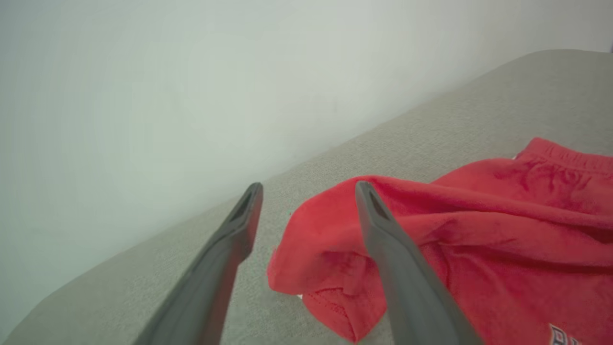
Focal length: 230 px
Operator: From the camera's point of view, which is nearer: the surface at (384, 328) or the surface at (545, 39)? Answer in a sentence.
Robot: Between the surface at (384, 328) and the surface at (545, 39), the one that comes first in depth is the surface at (384, 328).
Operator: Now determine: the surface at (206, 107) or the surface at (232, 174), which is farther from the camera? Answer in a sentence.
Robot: Of the surface at (206, 107) and the surface at (232, 174), the camera is farther from the surface at (232, 174).
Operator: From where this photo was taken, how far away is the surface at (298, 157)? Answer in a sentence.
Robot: Measured from the camera, the surface at (298, 157) is 0.523 metres away.
